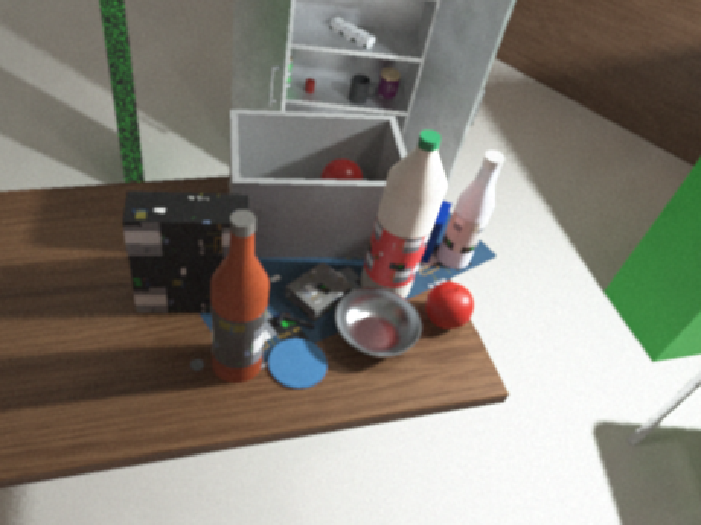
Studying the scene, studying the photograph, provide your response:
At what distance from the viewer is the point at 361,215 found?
1061mm

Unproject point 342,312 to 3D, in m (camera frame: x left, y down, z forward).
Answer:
(0.014, 0.082, 1.014)

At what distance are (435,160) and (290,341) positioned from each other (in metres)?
0.354

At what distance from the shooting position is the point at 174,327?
0.966 metres

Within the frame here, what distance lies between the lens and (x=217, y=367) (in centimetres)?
90.4

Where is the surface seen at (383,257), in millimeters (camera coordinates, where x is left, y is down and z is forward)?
(-52, -7, 1007)

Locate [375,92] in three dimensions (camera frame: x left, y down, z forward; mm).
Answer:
(-97, -680, 2541)

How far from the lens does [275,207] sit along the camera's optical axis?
3.347 feet

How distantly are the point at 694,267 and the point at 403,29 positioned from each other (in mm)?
1370

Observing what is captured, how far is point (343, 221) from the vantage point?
1.065 metres

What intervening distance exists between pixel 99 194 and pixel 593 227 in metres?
2.093

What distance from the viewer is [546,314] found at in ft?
7.422

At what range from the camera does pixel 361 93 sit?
2518 mm

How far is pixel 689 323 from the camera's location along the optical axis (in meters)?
2.027

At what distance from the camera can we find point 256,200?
1002 millimetres

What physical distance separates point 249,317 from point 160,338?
0.725 feet
